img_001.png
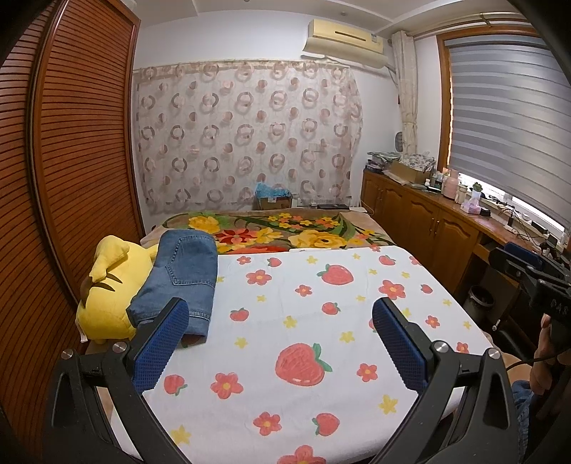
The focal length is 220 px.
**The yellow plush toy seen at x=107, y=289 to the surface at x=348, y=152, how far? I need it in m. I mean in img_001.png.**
That's roughly 2.241 meters.

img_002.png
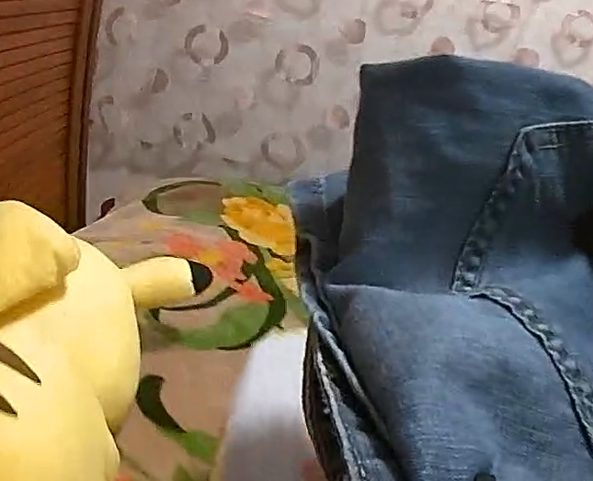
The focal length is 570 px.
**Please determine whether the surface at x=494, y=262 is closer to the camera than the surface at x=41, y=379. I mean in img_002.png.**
yes

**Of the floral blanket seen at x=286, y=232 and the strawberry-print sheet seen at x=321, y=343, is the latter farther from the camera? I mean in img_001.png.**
no

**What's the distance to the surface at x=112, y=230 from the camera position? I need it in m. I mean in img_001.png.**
Roughly 0.815 meters.

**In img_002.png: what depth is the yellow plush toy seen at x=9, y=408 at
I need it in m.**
Maybe 0.363 meters.

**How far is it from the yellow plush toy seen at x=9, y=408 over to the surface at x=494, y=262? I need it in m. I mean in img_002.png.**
I'd say 0.351 meters.

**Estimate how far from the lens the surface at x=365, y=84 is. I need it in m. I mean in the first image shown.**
Maybe 1.748 meters.

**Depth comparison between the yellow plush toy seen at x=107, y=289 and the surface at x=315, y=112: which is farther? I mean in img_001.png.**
That would be the surface at x=315, y=112.

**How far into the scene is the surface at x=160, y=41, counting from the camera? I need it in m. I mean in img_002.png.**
Around 1.848 meters.

